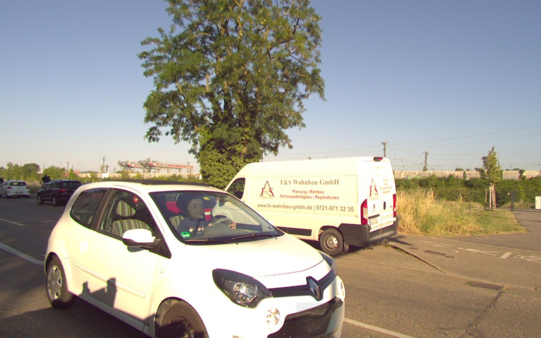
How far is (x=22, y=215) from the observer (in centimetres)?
1639

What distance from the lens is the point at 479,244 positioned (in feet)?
36.1

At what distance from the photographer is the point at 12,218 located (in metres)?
14.4

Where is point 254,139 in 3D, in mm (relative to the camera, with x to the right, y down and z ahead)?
(-959, -1731, 21602)

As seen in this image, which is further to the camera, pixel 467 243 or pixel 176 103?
pixel 176 103

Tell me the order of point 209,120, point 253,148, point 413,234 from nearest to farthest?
point 413,234
point 253,148
point 209,120

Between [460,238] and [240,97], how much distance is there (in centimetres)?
1322

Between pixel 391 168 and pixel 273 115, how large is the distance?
1214 centimetres

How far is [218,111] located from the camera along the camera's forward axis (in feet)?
70.0

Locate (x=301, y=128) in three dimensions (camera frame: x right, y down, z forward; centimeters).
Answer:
(184, -238, 2210)

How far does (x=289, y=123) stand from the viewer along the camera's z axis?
2150 cm

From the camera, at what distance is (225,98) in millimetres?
22158

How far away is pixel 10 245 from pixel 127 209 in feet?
19.3

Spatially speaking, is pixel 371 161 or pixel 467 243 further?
pixel 467 243

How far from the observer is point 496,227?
16.5 meters

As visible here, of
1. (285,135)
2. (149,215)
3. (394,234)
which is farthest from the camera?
(285,135)

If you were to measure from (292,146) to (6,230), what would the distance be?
48.9 ft

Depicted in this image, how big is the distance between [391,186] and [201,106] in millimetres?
16917

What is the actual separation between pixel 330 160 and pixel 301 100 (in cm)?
1644

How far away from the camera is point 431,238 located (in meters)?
11.7

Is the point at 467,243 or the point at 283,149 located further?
the point at 283,149

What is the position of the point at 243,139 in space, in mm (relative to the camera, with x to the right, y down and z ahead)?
(-1596, -1704, 21208)

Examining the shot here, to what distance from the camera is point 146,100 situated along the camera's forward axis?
1923 centimetres
